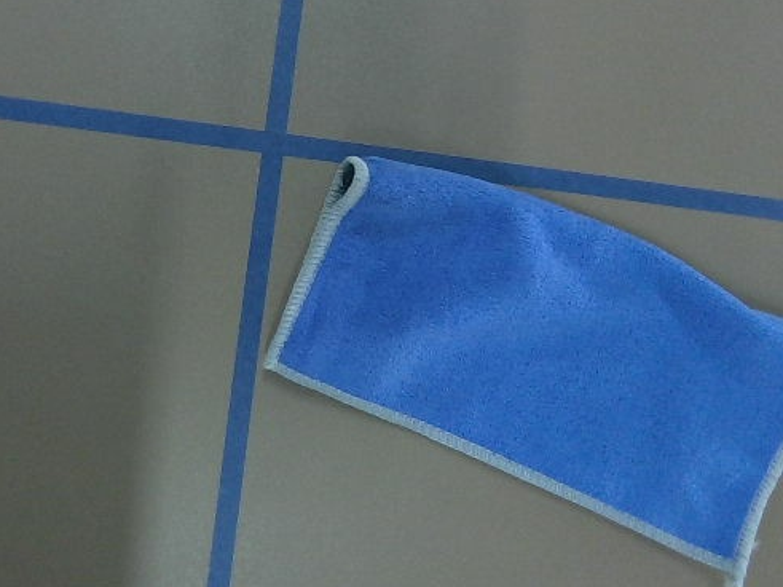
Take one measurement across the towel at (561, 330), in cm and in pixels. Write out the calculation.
True size ≈ 12.2 cm
Opposite edges: (497, 466), (611, 227)
Size in pixels = sqrt((611 - 497)^2 + (466 - 227)^2) = 265 px
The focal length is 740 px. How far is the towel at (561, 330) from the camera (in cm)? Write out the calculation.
Depth = focal length * true size / size in pixels = 740 * 12.2 / 265 = 34.1 cm
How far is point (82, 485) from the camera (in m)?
0.326
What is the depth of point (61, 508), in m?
0.325
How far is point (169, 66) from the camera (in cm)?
33.4
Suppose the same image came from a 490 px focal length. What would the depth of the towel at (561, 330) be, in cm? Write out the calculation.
Depth = focal length * true size / size in pixels = 490 * 12.2 / 265 = 22.6 cm
